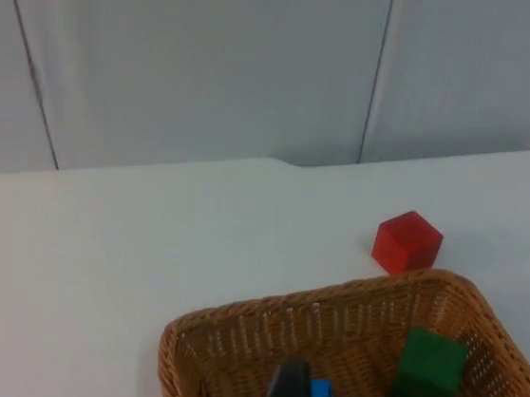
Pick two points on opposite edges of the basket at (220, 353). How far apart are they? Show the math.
True span ≈ 30.1 cm
Edges: (159, 362), (527, 362)
Span in pixels = 527 - 159 = 368 px
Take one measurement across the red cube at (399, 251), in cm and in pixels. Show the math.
True span ≈ 6.7 cm
Edges: (385, 268), (426, 221)
Span in pixels = √((426 - 385)² + (268 - 221)²) = 62 px
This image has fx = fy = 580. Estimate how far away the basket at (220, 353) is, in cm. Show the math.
Distance from the camera = focal length × true span / span in pixels = 580 × 30.1 / 368 = 47.4 cm
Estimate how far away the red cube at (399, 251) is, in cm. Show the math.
Distance from the camera = focal length × true span / span in pixels = 580 × 6.7 / 62 = 62.7 cm
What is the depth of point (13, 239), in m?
0.64
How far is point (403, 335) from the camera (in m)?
0.56
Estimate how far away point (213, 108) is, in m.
0.71
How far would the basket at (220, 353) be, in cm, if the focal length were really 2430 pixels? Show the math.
Distance from the camera = focal length × true span / span in pixels = 2430 × 30.1 / 368 = 198.8 cm
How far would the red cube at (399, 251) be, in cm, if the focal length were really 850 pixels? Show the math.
Distance from the camera = focal length × true span / span in pixels = 850 × 6.7 / 62 = 91.9 cm
